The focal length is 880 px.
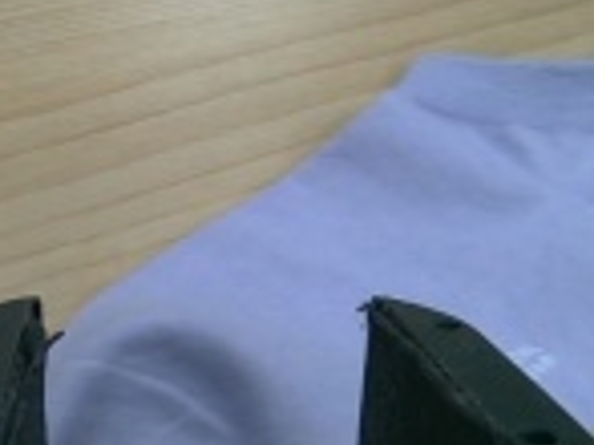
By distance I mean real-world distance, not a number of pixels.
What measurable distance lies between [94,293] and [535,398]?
0.109 meters

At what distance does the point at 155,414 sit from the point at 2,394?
0.080 m

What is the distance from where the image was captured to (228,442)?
0.515ft

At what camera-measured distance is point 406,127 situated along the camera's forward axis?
0.673 ft

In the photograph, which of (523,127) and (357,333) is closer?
(357,333)

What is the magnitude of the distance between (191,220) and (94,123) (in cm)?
3.4

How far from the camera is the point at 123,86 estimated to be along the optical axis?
0.686 ft

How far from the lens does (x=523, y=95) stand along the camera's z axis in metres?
0.224

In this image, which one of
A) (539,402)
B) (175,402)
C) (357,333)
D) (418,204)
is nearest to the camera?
(539,402)

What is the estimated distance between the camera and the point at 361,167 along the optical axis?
7.91 inches

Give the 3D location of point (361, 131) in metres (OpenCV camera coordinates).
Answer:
(0.013, -0.019, 0.201)

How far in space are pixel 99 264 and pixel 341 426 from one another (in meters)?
0.058

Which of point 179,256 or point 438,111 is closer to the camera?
point 179,256

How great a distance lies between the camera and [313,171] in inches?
7.86

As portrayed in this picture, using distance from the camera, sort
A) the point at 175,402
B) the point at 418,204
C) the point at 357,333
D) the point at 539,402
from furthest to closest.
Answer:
the point at 418,204
the point at 357,333
the point at 175,402
the point at 539,402

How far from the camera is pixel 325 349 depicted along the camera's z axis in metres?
0.174

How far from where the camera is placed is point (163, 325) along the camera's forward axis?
0.544ft

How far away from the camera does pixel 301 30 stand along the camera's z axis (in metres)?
0.236

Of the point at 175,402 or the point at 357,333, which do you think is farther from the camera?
the point at 357,333

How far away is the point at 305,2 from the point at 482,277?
92mm

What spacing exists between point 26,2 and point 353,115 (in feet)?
0.282

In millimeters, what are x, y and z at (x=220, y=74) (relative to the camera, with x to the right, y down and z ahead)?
(-20, -36, 219)

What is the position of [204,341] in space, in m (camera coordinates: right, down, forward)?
(-0.018, 0.023, 0.167)
